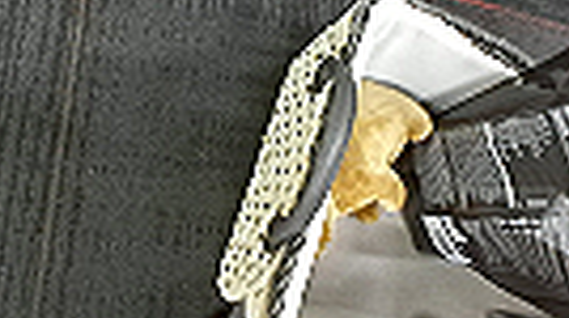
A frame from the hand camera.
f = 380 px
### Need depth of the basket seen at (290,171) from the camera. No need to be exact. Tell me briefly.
Somewhere near 0.31 m.

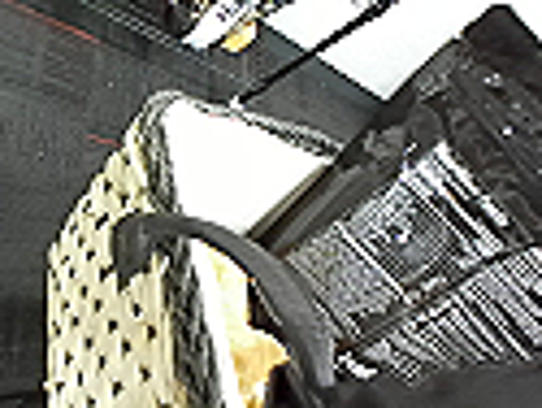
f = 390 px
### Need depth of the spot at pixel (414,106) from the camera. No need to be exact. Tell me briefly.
Somewhere near 0.26 m.

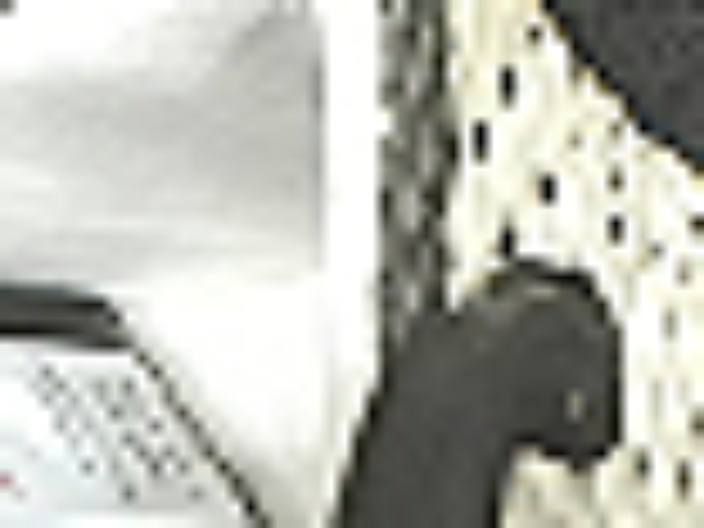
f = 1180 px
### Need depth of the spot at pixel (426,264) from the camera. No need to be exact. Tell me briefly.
Somewhere near 0.15 m.

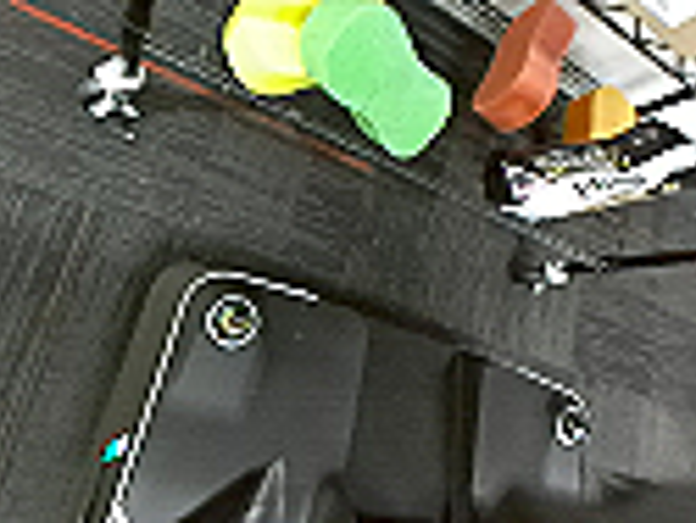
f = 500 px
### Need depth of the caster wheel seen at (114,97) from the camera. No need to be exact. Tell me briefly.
Somewhere near 0.70 m.

